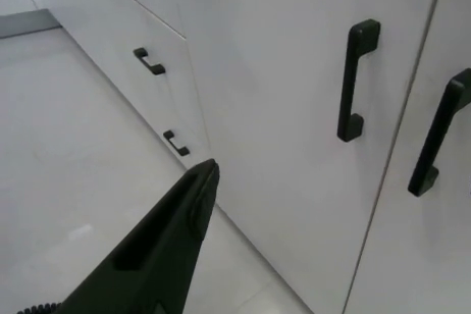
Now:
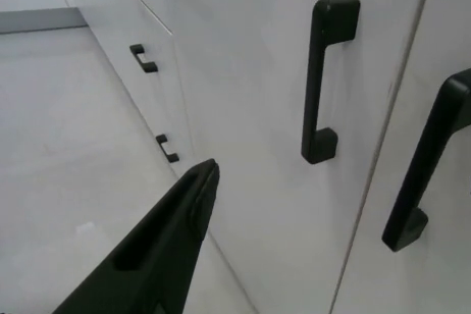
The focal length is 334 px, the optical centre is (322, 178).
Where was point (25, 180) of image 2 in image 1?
[35, 187]
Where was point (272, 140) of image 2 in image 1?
[301, 126]
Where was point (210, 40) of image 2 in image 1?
[232, 45]
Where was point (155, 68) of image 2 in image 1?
[163, 70]
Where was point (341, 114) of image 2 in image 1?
[366, 103]
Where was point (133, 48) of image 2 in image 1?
[136, 52]
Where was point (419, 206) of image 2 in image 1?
[433, 165]
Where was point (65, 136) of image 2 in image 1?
[64, 140]
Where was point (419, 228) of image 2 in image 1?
[433, 178]
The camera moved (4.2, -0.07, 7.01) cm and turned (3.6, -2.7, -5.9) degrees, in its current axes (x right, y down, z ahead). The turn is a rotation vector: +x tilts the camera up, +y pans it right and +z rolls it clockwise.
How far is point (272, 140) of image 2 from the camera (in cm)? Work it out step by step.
Match in image 1: (301, 126)
Lens distortion: small
Corrected for the turn = (301, 126) rotated by (-3.6, 2.7, 5.9) degrees = (321, 146)
Shift in x = 321 - 272 = 49 px
Pixels from centre = 321 - 322 = -1 px
Depth = (focal length * move right - pixels from centre * move ahead) / shift = (334 * 4.2 - (-1) * 7.01) / 49 = (1402.8 - (-7.01)) / 49 = 1409.81 / 49 = 28.8 cm
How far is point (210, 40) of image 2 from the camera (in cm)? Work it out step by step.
Match in image 1: (232, 45)
Lens distortion: small
Corrected for the turn = (232, 45) rotated by (-3.6, 2.7, 5.9) degrees = (263, 63)
Shift in x = 263 - 210 = 53 px
Pixels from centre = 263 - 322 = -59 px
Depth = (focal length * move right - pixels from centre * move ahead) / shift = (334 * 4.2 - (-59) * 7.01) / 53 = (1402.8 - (-413.59)) / 53 = 1816.39 / 53 = 34.3 cm
